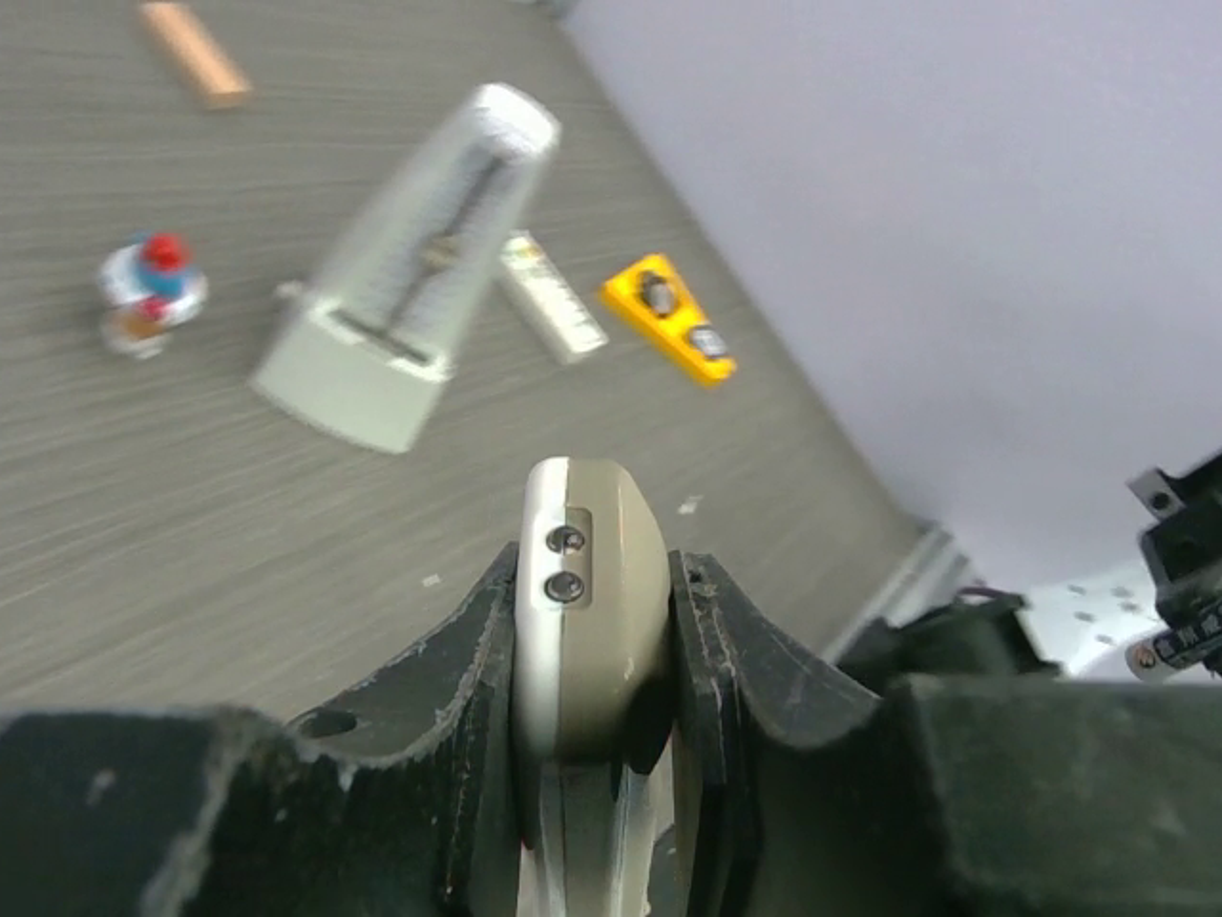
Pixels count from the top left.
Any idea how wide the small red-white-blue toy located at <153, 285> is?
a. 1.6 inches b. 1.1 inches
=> a
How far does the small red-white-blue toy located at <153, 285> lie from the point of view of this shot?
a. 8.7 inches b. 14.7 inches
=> b
